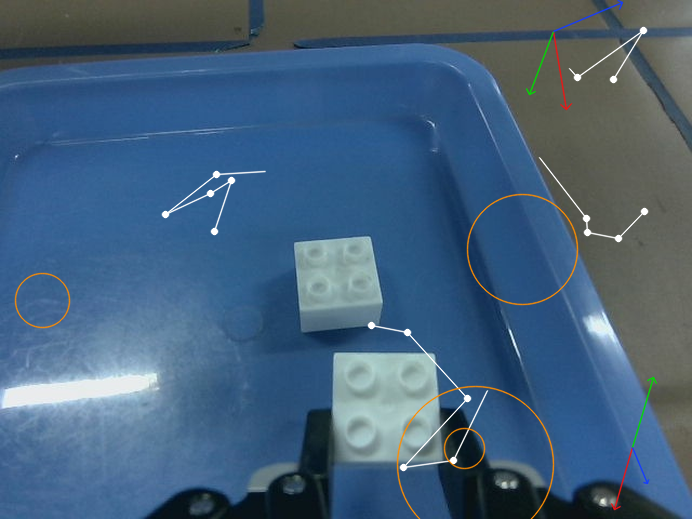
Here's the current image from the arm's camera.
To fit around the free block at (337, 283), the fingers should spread 1.2 in.
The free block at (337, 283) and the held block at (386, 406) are 2.4 in apart.
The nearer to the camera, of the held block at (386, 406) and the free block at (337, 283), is the held block.
